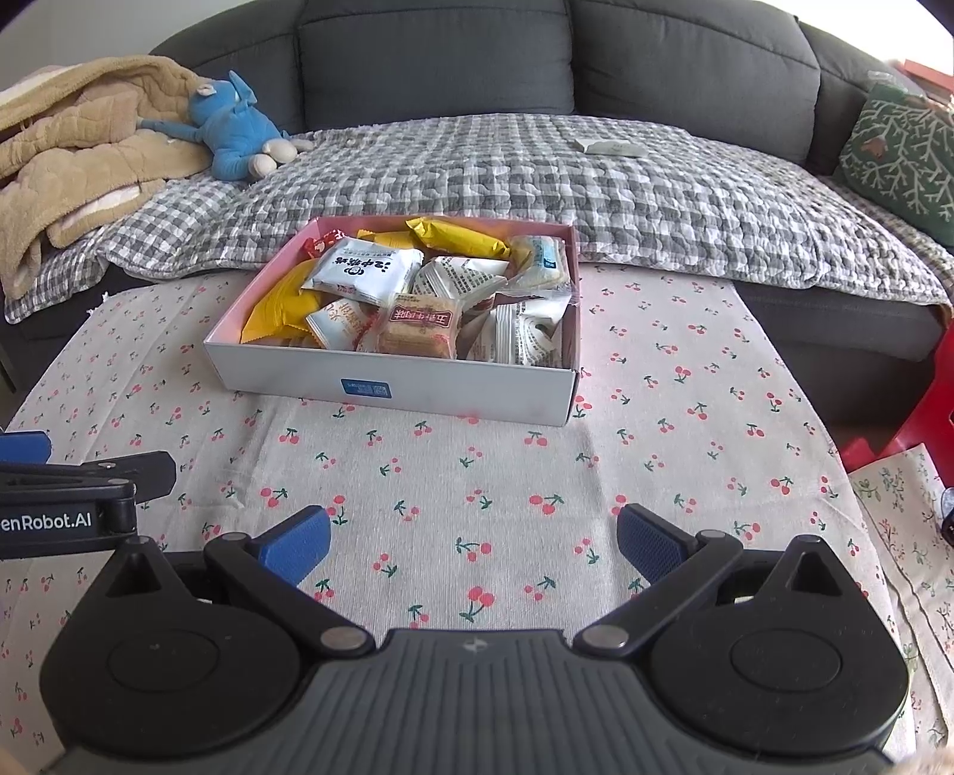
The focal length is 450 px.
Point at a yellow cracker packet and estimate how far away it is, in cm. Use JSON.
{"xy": [442, 235], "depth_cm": 33.6}
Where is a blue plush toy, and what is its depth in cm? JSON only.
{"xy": [246, 146], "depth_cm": 61.2}
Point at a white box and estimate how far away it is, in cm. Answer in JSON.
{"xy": [465, 388], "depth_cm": 26.1}
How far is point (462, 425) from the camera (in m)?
0.27
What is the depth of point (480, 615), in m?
0.19
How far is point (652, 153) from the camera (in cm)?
48.2
